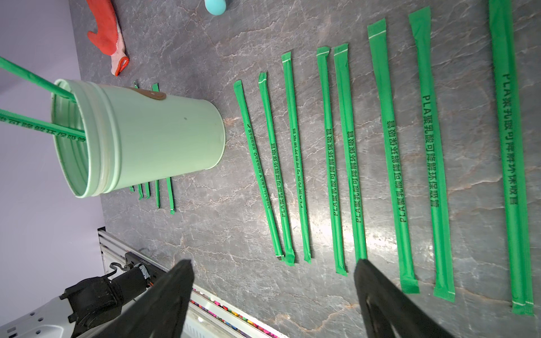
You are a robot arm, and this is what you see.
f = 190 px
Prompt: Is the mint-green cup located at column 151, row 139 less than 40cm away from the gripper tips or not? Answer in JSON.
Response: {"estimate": true}

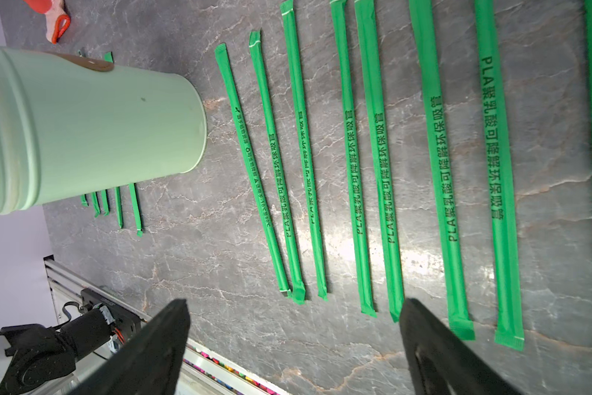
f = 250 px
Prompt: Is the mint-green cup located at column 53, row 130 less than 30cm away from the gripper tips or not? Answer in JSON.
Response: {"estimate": true}

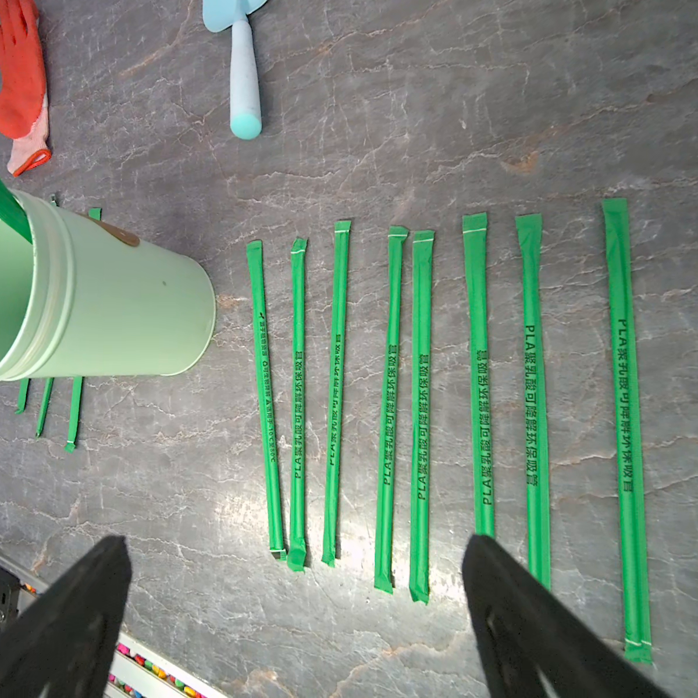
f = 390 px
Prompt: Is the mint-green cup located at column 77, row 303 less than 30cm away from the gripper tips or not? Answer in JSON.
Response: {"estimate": true}

